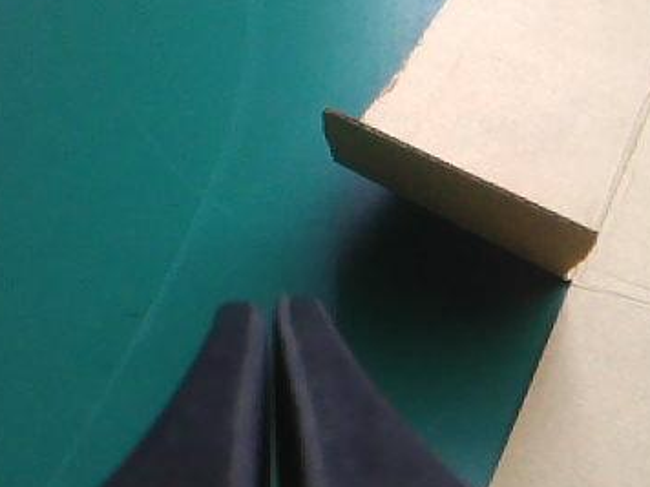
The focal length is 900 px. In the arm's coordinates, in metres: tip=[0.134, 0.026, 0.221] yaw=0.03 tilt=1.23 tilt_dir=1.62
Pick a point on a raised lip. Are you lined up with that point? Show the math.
Raised lip: pixel (459, 185)
Spot straight below the gripper: below the picture
Error right in the picture ≈ 0.060 m
Error up in the picture ≈ 0.152 m
Picture right, in the arm's axes = (cos(yaw), sin(yaw)) = (cos(0.03), sin(0.03)) = (1.000, 0.030)
Picture up, in the arm's axes = (-sin(yaw), cos(yaw)) = (-0.030, 1.000)
Move = error right × picture right + error up × picture up = 0.060 × (1.000, 0.030) + 0.152 × (-0.030, 1.000) = (0.055, 0.154) m
Target = tip + move = (0.134, 0.026) + (0.055, 0.154) = (0.189, 0.180) m
Distance to move = √(0.055² + 0.154²) = 0.164 m
Lined up (within 0.02 m)? 0.164 ≥ 0.02, so no
